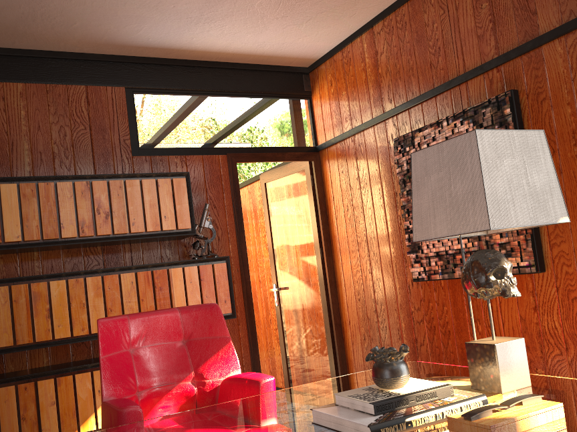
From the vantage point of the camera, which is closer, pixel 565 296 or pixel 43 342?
pixel 565 296

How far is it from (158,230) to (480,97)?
1937mm

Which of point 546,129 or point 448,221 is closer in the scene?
point 448,221

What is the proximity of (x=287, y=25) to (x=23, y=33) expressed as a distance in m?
1.54

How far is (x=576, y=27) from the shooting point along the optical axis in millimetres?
2528

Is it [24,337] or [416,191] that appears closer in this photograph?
[416,191]

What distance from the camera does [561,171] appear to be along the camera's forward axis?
8.69ft

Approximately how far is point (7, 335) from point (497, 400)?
2.50m

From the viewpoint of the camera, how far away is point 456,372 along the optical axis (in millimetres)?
2029

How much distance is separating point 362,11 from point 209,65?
113 cm

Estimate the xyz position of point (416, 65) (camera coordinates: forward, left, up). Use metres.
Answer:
(3.46, -0.74, 0.87)

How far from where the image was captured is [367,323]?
4046mm

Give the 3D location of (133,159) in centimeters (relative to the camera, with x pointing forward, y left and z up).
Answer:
(382, 100, 36)

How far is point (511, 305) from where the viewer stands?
2.94 meters

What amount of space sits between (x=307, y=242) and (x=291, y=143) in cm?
77

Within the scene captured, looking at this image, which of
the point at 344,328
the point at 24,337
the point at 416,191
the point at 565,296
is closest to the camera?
the point at 416,191

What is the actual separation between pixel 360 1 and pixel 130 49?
146cm

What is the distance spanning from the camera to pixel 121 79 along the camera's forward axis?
3.86 m

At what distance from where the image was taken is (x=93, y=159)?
3702 mm

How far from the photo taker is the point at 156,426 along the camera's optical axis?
5.81ft

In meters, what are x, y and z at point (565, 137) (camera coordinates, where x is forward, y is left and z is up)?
(2.62, -1.22, 0.34)

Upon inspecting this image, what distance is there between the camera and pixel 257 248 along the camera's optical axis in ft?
18.3

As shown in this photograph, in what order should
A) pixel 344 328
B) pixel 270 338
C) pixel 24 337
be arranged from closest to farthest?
pixel 24 337
pixel 344 328
pixel 270 338
